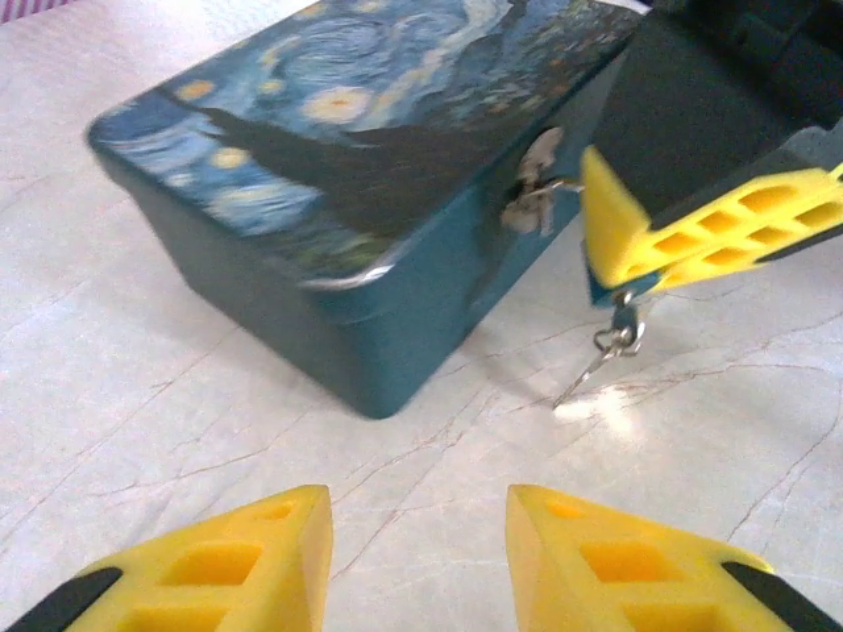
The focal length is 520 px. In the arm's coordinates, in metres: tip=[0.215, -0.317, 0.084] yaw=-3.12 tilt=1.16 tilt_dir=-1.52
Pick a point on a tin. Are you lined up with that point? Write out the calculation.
Tin: pixel (356, 171)
Spot straight below the gripper: (430, 600)
Gap right in the picture ≈ -0.017 m
Gap up in the picture ≈ 0.095 m
Picture right, in the arm's axes = (cos(yaw), sin(yaw)) = (cos(-3.12), sin(-3.12)) = (-1.000, -0.022)
Picture up, in the arm's axes = (-sin(yaw), cos(yaw)) = (0.022, -1.000)
Move = gap right × picture right + gap up × picture up = -0.017 × (-1.000, -0.022) + 0.095 × (0.022, -1.000) = (0.019, -0.095) m
New position = tip + move = (0.215, -0.317) + (0.019, -0.095) = (0.234, -0.412) m
Length of the move = √(0.019² + (-0.095)²) = 0.097 m
Lined up (within 0.02 m)? 0.097 ≥ 0.02, so no
